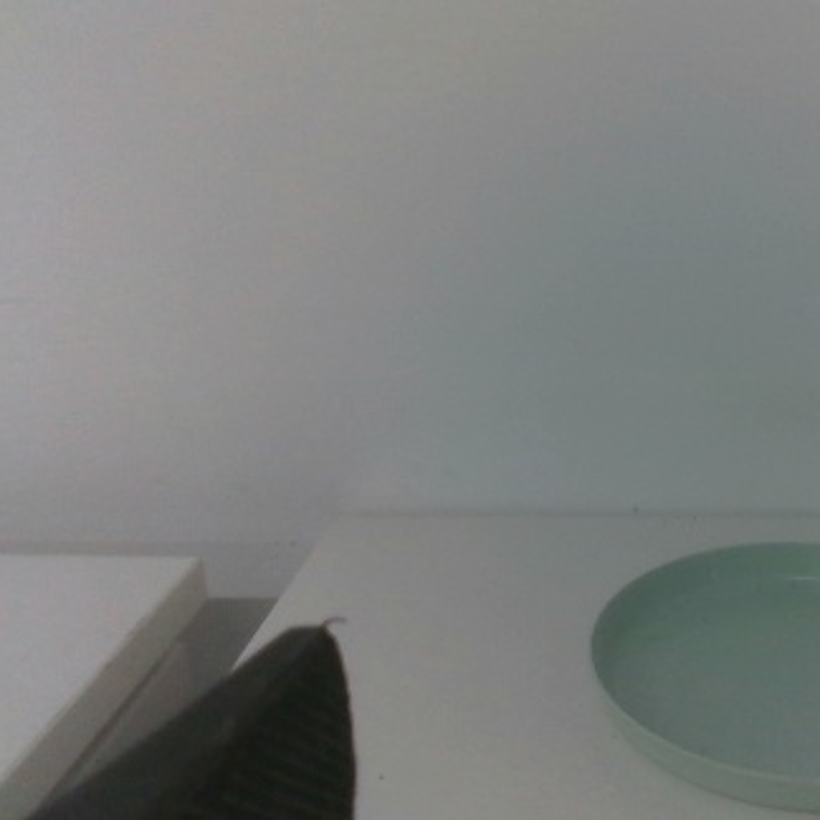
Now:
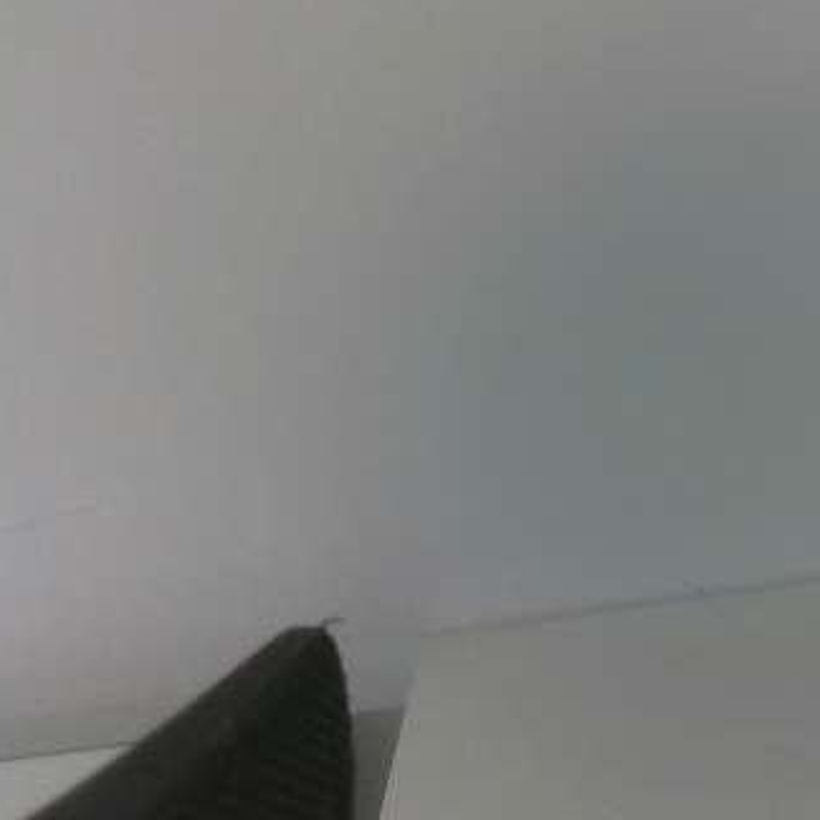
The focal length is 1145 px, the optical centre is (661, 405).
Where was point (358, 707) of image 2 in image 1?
[250, 580]
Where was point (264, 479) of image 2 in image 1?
[213, 289]
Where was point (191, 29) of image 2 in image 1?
out of view
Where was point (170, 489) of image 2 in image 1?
[115, 284]
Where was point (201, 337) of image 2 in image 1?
[186, 119]
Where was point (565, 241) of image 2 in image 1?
[567, 82]
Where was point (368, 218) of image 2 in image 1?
[380, 22]
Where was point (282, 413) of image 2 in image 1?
[248, 218]
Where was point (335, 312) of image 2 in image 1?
[326, 116]
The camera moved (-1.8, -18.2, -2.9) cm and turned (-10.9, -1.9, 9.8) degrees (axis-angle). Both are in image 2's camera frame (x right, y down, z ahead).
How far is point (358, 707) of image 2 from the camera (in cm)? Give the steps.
In image 1: (250, 580)
Lens distortion: small
Without the rotation = (250, 580) rotated by (10.9, 1.9, -9.8) degrees = (315, 423)
Shift in y = 423 - 707 = -284 px
Pixels from centre = 423 - 405 = 18 px
Depth = (focal length * move down - pixels from centre * move ahead) / shift = (1145 * (-18.2) - 18 * (-2.9)) / (-284) = (-20839 - (-52.2)) / (-284) = -20786.8 / (-284) = 73.2 cm
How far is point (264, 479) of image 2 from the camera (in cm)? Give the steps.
In image 1: (213, 289)
Lens distortion: small
Without the rotation = (213, 289) rotated by (10.9, 1.9, -9.8) degrees = (211, 144)
Shift in y = 144 - 479 = -335 px
Pixels from centre = 144 - 405 = -261 px
Depth = (focal length * move down - pixels from centre * move ahead) / shift = (1145 * (-18.2) - (-261) * (-2.9)) / (-335) = (-20839 - 756.9) / (-335) = -21595.9 / (-335) = 64.5 cm
